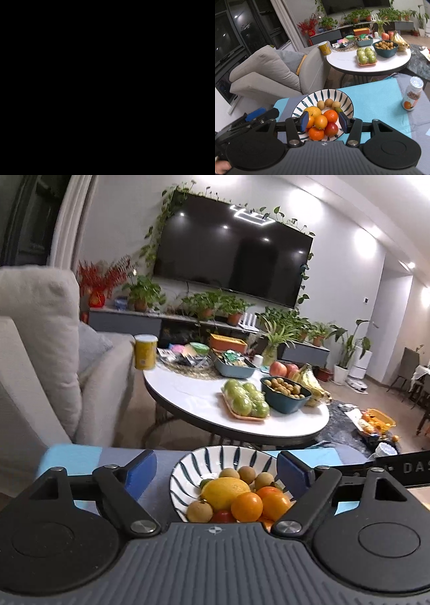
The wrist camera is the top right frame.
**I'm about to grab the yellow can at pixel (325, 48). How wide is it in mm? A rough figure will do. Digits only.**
86

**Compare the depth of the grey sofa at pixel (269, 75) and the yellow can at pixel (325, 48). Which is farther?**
yellow can

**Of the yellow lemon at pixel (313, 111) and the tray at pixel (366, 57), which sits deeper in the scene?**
tray

